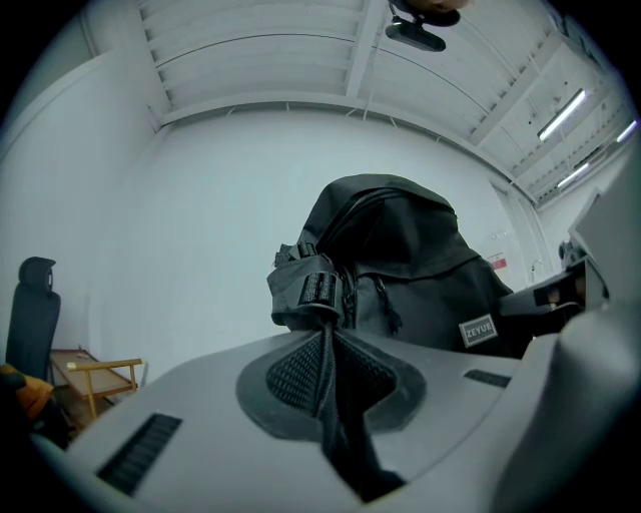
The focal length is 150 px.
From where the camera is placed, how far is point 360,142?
3.373 ft

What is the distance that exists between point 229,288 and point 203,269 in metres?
0.159

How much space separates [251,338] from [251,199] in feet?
2.142

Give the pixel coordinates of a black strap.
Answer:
(324,301)

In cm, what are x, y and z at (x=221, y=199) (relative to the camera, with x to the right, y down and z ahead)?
(-53.9, -29.3, 69.4)

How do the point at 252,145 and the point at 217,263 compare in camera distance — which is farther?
the point at 252,145

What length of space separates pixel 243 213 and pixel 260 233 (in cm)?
15.1

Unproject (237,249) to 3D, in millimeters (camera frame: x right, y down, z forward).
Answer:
(-380, -21, 624)

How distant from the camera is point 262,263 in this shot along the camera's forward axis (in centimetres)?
62.5

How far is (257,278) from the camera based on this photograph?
0.601 metres

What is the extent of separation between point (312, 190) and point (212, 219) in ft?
1.786

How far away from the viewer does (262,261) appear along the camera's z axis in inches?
24.72

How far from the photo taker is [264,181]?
77.1 cm

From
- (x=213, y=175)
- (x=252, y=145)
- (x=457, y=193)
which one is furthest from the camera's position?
(x=457, y=193)

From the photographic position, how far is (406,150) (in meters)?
1.109

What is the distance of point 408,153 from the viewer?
3.589 ft

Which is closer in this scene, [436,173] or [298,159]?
[298,159]

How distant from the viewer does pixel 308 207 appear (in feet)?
2.473
